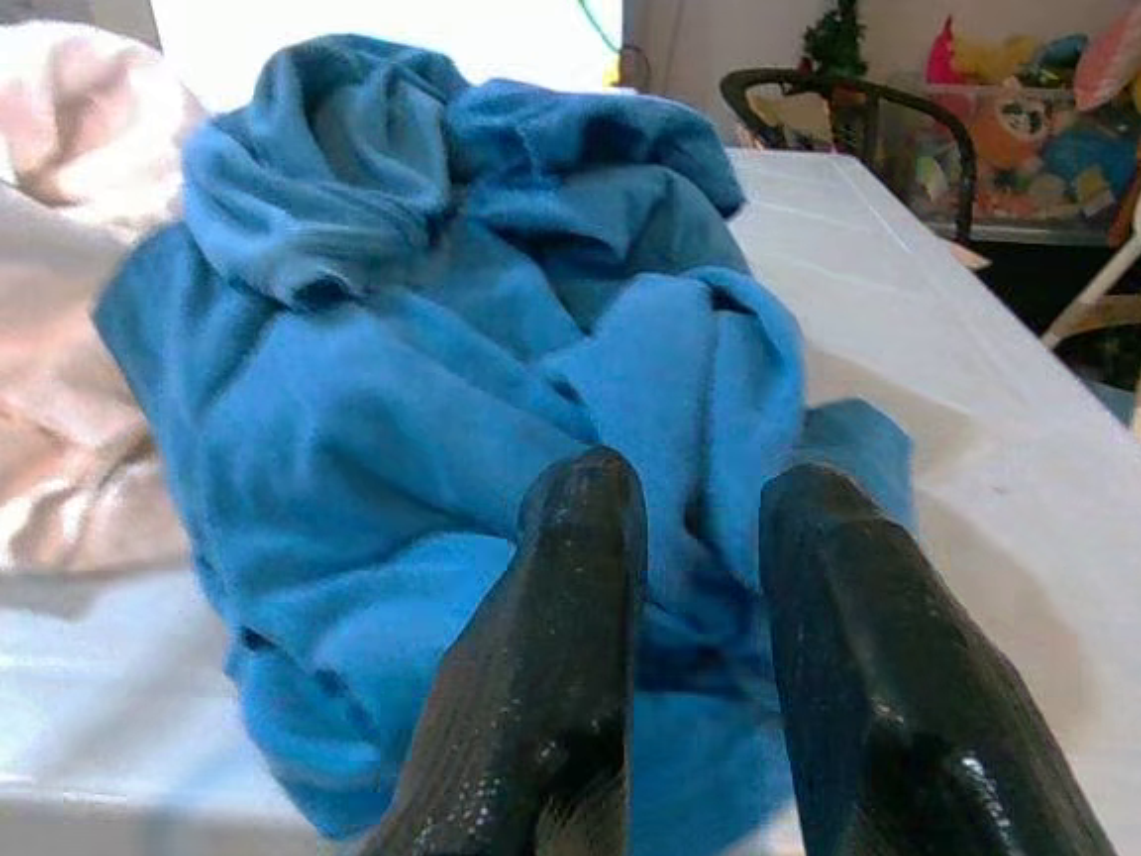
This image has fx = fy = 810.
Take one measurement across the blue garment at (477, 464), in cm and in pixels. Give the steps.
True size ≈ 13.7 cm
Edge pixels: (228, 621), (760, 287)
Size in pixels = √((760 - 228)² + (621 - 287)²) = 628 px
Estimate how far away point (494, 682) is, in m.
0.06
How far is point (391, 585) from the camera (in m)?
0.15
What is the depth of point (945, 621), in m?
0.07
